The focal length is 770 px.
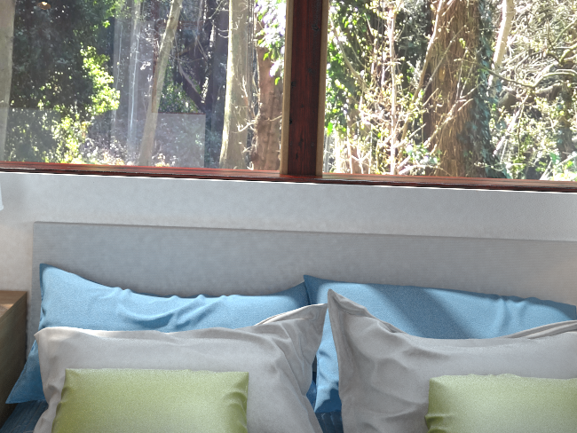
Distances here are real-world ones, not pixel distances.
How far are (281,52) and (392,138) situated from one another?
1.62 feet

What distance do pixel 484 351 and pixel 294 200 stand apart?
0.79 metres

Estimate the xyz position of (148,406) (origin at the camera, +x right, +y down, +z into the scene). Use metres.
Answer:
(-0.33, 0.44, 1.84)

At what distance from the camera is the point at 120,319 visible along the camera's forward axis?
7.52 feet

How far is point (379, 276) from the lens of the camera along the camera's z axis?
8.63 feet

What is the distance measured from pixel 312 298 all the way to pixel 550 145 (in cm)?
102

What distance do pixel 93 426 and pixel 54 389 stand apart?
0.30 m

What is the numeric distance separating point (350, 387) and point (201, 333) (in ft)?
1.39

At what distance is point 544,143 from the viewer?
2.78 metres

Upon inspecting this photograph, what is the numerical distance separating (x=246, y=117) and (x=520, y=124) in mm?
961

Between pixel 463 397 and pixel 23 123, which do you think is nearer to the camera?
pixel 463 397

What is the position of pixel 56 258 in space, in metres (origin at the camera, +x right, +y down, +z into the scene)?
(-0.77, 0.14, 2.54)

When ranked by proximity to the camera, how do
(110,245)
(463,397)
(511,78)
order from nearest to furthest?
(463,397) < (110,245) < (511,78)

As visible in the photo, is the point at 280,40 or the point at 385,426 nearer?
the point at 385,426

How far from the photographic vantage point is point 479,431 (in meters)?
1.90

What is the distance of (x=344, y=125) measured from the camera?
2724mm

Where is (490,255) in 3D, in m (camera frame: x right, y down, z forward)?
(0.66, 0.12, 2.65)

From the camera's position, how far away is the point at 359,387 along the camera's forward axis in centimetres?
214

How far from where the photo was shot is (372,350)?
2131mm

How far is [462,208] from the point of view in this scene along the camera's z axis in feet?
8.71

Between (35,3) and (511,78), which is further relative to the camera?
(511,78)

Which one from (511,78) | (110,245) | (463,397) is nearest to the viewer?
(463,397)

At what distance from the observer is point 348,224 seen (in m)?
2.64
